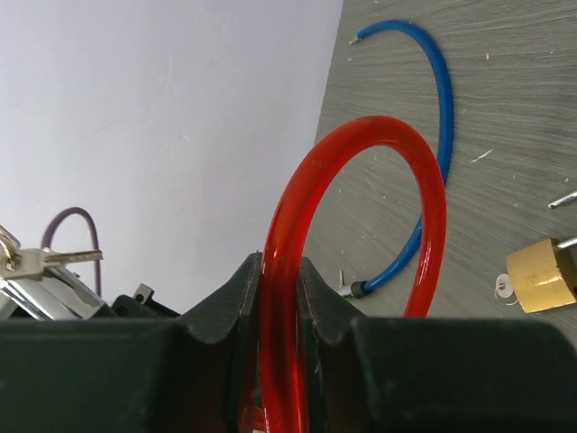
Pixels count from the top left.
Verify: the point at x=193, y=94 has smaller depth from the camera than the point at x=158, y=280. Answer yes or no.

yes

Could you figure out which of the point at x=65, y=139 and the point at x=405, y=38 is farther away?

point at x=65, y=139

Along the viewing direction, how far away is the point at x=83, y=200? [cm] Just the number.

71.7

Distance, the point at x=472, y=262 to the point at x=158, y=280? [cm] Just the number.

69.4

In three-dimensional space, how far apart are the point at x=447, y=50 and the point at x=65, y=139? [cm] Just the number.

65.8

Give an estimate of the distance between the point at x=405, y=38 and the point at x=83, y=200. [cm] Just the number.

65.4

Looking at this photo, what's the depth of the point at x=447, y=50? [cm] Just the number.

38.4

